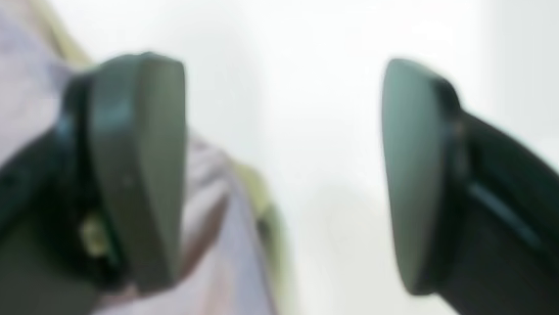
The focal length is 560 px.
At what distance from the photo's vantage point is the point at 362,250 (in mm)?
163

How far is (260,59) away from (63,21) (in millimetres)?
61

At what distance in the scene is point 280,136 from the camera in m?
0.167

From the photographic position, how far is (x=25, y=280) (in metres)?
0.076

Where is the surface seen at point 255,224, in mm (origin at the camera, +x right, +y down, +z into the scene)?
(-7, 19, 163)

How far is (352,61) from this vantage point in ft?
0.563

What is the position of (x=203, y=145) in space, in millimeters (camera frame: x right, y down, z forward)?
(-22, -4, 165)

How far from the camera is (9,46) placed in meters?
0.167

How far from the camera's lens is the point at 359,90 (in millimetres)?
170

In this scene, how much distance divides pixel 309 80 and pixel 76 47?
0.071 meters

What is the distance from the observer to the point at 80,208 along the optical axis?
88 millimetres

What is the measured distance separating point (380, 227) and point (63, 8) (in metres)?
0.116

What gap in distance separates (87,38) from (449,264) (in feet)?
0.417

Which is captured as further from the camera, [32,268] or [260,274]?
[260,274]

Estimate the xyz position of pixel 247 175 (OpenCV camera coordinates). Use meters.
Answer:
(-0.009, 0.005, 0.165)

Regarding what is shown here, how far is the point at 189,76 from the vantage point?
0.168 meters

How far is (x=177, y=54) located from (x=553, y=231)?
12.6 cm

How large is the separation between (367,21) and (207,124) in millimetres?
59

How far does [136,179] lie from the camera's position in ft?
0.279
